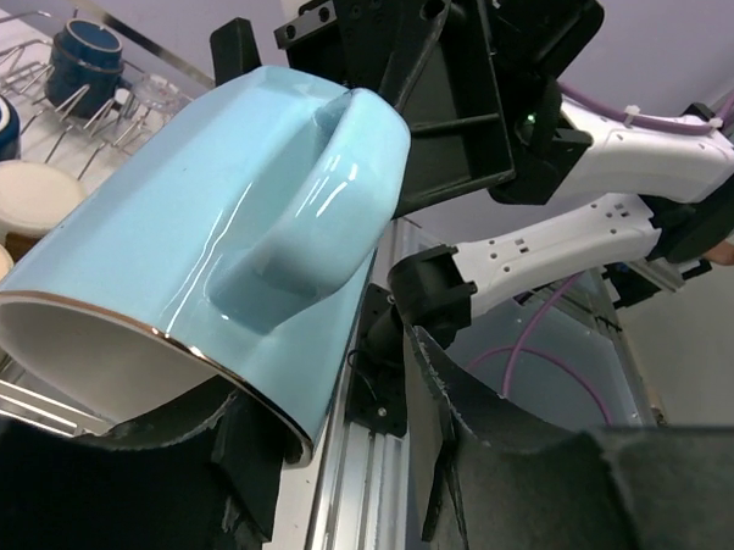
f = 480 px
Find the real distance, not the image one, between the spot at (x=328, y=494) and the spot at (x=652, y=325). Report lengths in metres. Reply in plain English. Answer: As the crow flies, the spot at (x=328, y=494) to the spot at (x=652, y=325) is 2.283 metres.
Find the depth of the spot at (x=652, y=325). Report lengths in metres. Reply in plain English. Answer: In camera coordinates, the spot at (x=652, y=325) has a depth of 2.227 metres.
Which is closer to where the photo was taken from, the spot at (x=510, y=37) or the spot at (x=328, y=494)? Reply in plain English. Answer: For the spot at (x=510, y=37) versus the spot at (x=328, y=494), closer to the camera is the spot at (x=510, y=37).
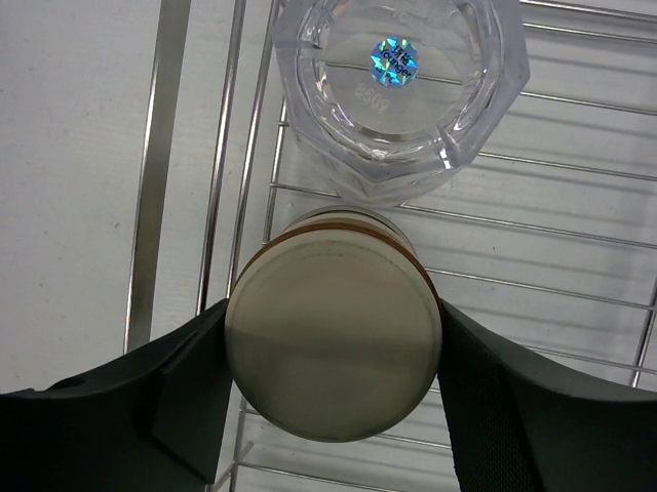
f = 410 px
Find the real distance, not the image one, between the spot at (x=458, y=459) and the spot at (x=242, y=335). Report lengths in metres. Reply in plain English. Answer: As the crow flies, the spot at (x=458, y=459) to the spot at (x=242, y=335) is 0.072 metres.
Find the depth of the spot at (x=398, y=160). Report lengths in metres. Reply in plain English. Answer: In camera coordinates, the spot at (x=398, y=160) has a depth of 0.109 metres.
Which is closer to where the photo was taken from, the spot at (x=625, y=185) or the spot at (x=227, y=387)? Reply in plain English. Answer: For the spot at (x=625, y=185) versus the spot at (x=227, y=387), closer to the camera is the spot at (x=227, y=387).
